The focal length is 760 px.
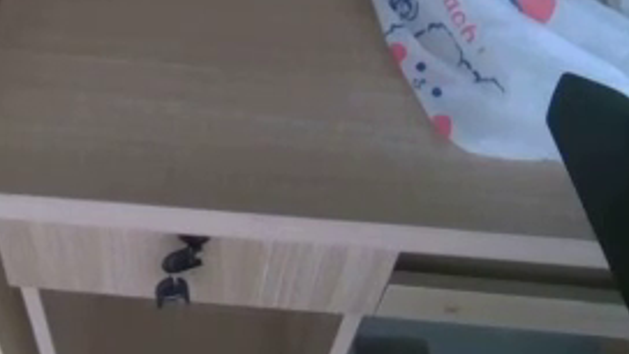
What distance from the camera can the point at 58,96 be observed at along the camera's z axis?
503 mm

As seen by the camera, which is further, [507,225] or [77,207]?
[507,225]

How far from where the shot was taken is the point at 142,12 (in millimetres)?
565

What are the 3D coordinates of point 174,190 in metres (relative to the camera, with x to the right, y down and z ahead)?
(-0.087, 0.010, 0.473)

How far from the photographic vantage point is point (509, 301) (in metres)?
0.58

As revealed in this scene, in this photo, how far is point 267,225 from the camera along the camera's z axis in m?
0.48

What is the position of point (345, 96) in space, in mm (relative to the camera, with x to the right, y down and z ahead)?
(21, -56, 546)

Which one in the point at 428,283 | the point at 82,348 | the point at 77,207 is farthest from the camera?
the point at 82,348

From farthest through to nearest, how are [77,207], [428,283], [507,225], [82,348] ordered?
[82,348] → [428,283] → [507,225] → [77,207]

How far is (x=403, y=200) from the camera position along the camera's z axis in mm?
498

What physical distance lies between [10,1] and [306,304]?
322mm

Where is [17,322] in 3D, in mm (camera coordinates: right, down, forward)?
(-273, 137, 679)

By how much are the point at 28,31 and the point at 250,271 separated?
239mm

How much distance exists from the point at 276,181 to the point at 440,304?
0.17m

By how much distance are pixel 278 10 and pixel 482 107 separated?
0.17 metres

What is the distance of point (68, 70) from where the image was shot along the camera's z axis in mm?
518

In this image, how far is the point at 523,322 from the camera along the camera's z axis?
1.999 feet

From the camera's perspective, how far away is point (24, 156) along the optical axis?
46.9 cm

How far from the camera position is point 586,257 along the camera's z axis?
50.9 cm

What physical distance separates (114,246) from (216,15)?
19.3cm

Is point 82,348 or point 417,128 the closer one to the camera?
point 417,128

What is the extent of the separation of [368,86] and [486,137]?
88 mm
